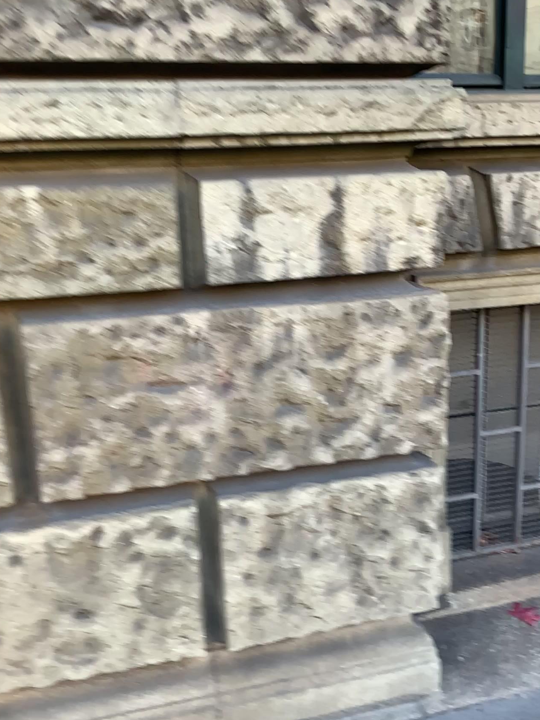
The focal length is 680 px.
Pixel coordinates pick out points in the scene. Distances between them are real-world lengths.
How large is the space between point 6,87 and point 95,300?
0.50 m

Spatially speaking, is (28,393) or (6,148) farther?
(28,393)

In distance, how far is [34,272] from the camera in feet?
5.09

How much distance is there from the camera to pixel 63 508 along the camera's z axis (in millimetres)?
1746

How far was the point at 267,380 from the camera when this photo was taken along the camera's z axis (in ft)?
5.73

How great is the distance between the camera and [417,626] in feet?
7.32

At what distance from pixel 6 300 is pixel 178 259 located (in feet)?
1.34

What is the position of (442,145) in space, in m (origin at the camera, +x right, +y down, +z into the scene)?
(0.51, -0.64, 1.99)

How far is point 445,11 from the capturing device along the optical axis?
164cm

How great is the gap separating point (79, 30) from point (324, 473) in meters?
1.25

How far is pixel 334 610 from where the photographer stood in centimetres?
195

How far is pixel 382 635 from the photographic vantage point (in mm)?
2052

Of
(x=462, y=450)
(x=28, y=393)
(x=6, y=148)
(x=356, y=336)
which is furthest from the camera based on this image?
(x=462, y=450)

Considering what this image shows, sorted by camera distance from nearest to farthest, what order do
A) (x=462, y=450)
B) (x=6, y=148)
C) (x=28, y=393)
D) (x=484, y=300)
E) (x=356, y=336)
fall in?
(x=6, y=148) < (x=28, y=393) < (x=356, y=336) < (x=484, y=300) < (x=462, y=450)

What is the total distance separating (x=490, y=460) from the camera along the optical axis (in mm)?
2565

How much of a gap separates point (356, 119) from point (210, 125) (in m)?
0.36

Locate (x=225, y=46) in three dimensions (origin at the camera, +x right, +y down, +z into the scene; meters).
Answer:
(-0.10, -0.72, 1.53)

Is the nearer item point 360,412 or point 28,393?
point 28,393

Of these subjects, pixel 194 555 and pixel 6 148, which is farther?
pixel 194 555

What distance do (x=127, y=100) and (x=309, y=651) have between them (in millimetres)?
1575

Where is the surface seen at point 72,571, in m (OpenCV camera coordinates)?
(-0.50, 0.54, 1.75)

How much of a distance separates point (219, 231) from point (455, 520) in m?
1.58

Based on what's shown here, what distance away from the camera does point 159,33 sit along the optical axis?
1.49m
